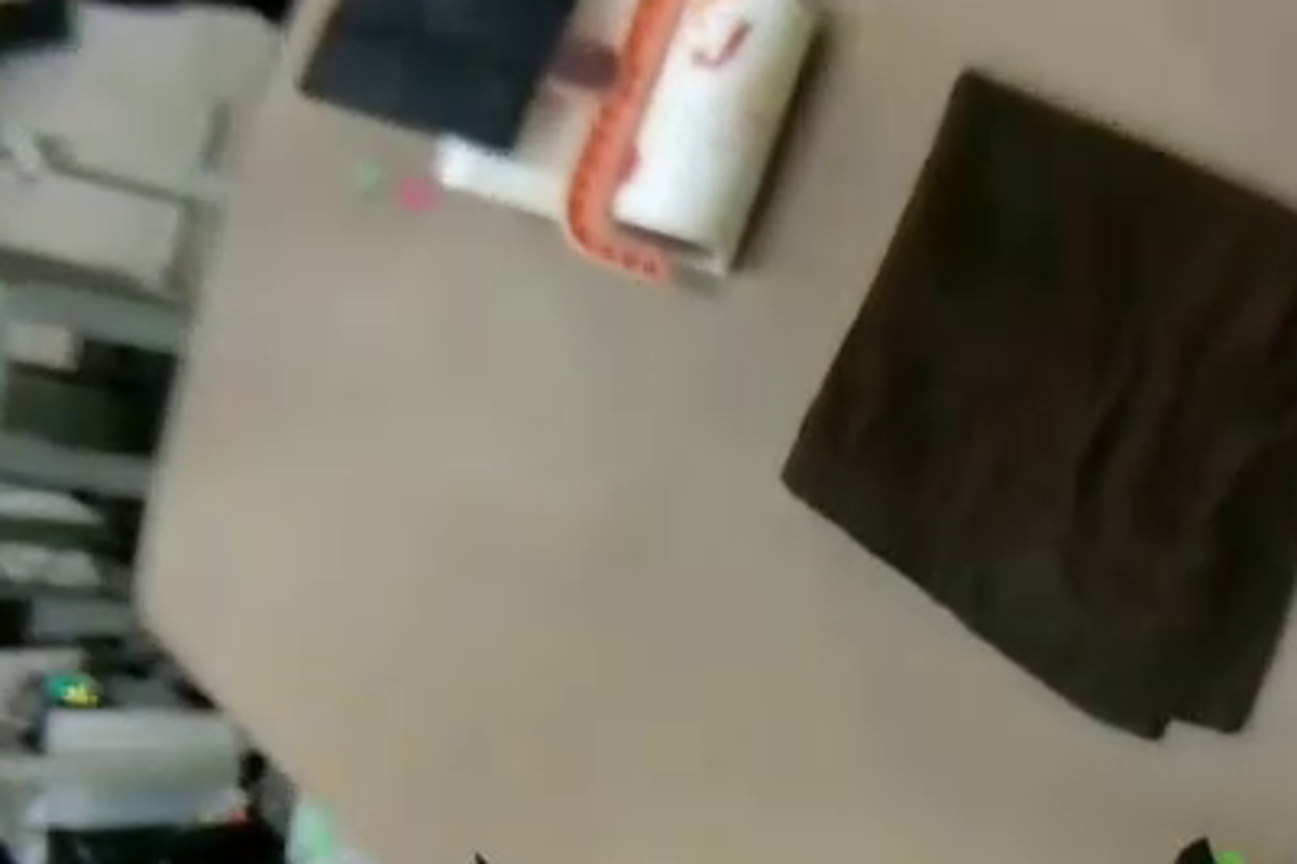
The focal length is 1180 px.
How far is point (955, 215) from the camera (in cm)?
38.8
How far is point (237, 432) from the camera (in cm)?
68.7
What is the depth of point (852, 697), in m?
0.404
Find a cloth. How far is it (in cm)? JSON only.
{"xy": [1078, 419], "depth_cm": 35.1}
